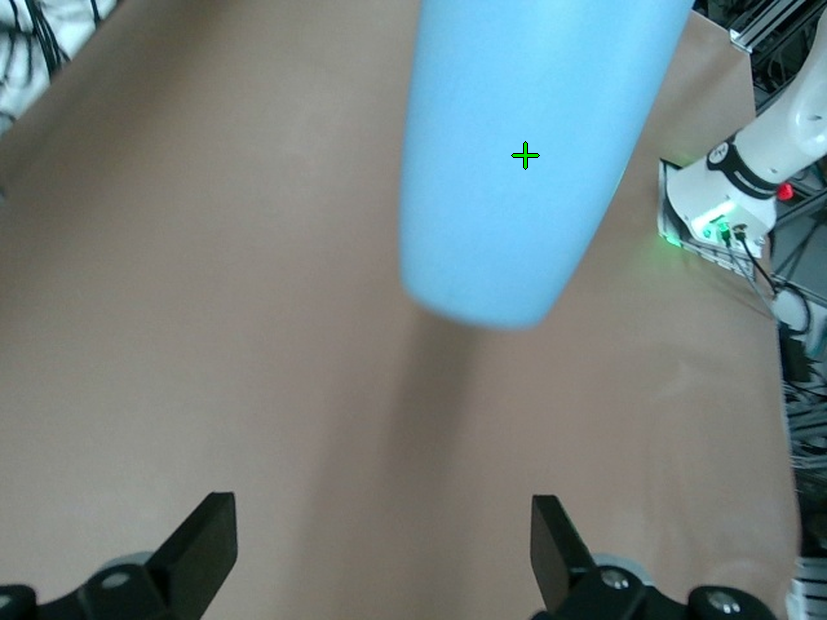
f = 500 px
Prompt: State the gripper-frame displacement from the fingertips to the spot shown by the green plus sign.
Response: right 5.3 centimetres; up 12.3 centimetres; forward 4.7 centimetres

